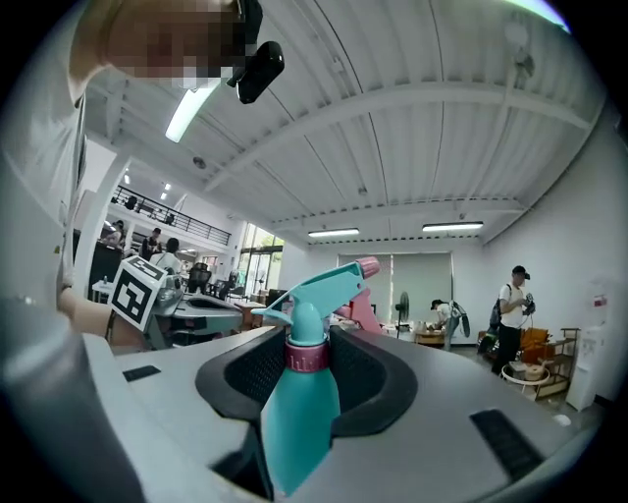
how far apart point [425, 312] and point [352, 198]
Use m.

3.49

Checking: how far is point [313, 213] from my camera right now, in m?

3.19

Point [425, 312] vs point [228, 129], which is nearer the lens?

point [228, 129]

How much distance separates the camera from point [283, 229], in m?

3.64

How far is point [392, 317] from me, looking through this camera, in m?

3.60

Distance of point [283, 229] relative to point [228, 129], in m?

2.50

